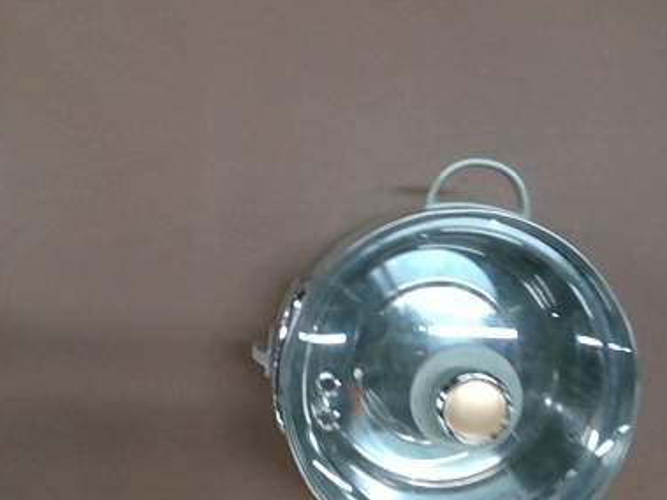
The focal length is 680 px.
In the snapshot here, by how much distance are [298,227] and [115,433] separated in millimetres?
235

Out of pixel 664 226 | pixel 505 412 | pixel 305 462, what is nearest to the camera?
pixel 505 412

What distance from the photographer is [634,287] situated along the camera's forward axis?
58.1cm

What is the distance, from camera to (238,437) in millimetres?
582

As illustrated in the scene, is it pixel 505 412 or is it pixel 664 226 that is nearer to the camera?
pixel 505 412

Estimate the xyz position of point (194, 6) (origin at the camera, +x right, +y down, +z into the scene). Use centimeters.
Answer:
(-11.6, -20.4, 58.2)

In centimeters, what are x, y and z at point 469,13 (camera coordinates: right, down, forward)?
(11.5, -20.1, 58.2)

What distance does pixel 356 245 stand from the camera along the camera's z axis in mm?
478

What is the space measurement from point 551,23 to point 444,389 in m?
0.346

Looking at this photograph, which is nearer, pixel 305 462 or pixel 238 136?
pixel 305 462

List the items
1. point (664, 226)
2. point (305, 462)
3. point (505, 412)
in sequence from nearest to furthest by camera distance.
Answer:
point (505, 412), point (305, 462), point (664, 226)

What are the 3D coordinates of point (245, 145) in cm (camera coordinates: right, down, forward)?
(-7.4, -8.8, 58.2)

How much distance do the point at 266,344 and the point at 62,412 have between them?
0.602ft

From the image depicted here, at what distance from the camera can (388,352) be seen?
0.541 m

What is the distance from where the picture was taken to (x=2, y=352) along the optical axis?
582 mm

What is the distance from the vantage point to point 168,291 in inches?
22.92

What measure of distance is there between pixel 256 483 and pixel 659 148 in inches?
17.82

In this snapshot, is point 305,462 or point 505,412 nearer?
point 505,412

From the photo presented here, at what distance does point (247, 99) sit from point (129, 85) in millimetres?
99

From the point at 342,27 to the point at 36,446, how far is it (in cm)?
44.1

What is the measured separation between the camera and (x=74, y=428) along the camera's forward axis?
1.909ft

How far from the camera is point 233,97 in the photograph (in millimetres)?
582

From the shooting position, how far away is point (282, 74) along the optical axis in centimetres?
58.2
